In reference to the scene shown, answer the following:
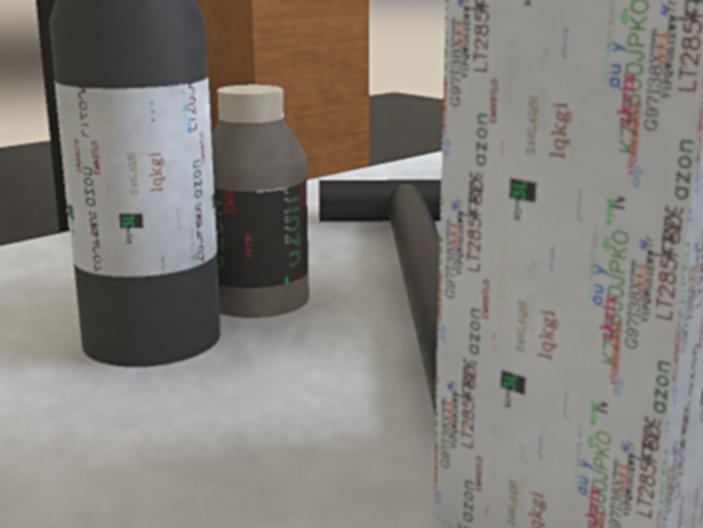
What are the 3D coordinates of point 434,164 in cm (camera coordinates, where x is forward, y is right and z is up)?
(74.3, 6.8, 8.1)

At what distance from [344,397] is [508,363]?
121mm

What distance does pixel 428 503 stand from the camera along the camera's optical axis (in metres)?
0.288

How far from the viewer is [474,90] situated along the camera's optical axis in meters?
0.231

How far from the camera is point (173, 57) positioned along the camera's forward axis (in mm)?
351

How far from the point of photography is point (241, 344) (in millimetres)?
404

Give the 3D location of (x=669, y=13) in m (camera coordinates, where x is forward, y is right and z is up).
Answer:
(0.194, 0.069, 0.054)

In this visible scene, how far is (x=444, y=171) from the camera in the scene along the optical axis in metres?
0.244

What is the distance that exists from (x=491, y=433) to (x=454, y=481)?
0.023 metres

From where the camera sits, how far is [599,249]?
0.720 ft

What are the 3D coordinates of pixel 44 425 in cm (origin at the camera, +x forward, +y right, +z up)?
(33.8, -11.1, -5.9)

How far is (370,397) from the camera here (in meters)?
0.356

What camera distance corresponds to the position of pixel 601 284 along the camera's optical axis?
222 mm

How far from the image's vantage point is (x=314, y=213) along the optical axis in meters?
0.606
